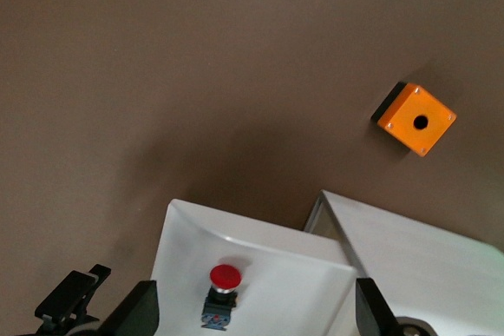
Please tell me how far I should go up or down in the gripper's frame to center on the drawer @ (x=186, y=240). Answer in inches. The gripper's vertical error to the drawer @ (x=186, y=240), expressed in its own frame, is 2.4 inches down.
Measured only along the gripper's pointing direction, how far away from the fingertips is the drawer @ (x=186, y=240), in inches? Still 9.3 inches.
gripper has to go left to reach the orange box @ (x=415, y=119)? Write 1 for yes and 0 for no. 0
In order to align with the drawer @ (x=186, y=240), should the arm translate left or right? My answer: left.
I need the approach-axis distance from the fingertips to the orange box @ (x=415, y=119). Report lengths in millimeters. Approx. 327 millimeters.
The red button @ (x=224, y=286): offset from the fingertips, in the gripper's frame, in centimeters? Shift 5.3 centimeters to the left, 11.5 centimeters down and 22.5 centimeters forward.
